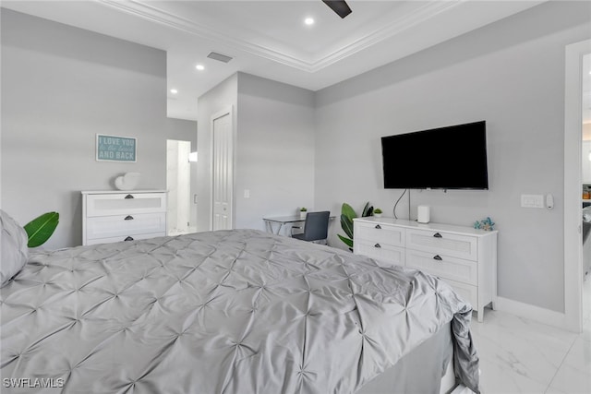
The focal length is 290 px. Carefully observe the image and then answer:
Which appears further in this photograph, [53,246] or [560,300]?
[53,246]

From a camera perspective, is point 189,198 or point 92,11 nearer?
point 92,11

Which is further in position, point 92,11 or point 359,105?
point 359,105

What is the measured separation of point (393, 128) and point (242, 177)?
2176mm

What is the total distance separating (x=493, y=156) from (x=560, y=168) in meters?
0.53

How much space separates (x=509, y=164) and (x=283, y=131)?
117 inches

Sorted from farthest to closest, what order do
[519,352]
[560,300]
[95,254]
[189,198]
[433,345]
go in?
[189,198] → [560,300] → [519,352] → [95,254] → [433,345]

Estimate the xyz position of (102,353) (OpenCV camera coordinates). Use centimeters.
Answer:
(-49, 40, 74)

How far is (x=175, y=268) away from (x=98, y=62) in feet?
9.77

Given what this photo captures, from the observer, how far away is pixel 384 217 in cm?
389

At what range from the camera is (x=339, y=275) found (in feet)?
4.43

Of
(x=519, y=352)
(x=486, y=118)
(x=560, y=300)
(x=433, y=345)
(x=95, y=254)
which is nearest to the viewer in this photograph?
(x=433, y=345)

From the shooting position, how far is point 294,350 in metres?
0.83

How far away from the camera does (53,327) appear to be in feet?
2.77

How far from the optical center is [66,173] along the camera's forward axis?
9.86 feet

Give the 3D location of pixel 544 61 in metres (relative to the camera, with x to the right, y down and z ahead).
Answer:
(2.21, -1.20, 2.58)

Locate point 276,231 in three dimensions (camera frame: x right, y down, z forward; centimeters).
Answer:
(-28, 51, 437)

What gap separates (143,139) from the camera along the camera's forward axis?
136 inches

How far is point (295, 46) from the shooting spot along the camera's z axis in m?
3.80

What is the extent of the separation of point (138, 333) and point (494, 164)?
10.7ft

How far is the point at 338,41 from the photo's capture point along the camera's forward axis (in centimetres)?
364

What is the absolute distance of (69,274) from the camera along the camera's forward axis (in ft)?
4.14

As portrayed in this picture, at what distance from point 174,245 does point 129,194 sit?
4.90 ft
